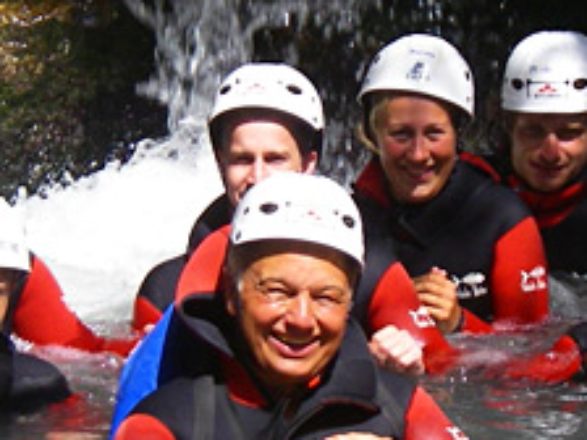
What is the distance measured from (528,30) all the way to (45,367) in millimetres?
4452

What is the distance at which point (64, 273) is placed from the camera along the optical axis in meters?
10.1

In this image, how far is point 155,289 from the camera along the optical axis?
759 centimetres

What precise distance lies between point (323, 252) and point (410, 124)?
2.60m

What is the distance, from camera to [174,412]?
5487 mm

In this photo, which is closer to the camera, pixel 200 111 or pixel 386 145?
pixel 386 145

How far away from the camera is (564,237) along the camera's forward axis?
8.60 meters

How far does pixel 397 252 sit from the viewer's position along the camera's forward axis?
26.8 feet

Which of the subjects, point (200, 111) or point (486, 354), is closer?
point (486, 354)

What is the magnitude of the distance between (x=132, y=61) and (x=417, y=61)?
4.02 meters

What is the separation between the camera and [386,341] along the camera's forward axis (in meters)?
6.89

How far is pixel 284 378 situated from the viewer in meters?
5.53

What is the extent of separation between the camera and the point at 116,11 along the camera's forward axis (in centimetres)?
1193

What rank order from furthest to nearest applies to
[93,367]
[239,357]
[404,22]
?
[404,22], [93,367], [239,357]

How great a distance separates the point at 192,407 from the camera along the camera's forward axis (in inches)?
216

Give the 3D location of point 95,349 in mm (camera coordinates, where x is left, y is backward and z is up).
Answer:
(658, -7797, -432)

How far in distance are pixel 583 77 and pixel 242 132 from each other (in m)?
1.54

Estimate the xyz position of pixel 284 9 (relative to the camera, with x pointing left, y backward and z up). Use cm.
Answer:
(4, -1126, 102)

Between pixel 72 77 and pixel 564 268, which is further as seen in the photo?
pixel 72 77

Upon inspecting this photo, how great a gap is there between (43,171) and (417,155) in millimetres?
4103

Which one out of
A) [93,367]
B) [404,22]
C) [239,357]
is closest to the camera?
[239,357]

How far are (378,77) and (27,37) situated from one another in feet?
13.3

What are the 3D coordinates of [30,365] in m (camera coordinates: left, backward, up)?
(0.79, -7.04, -0.44)
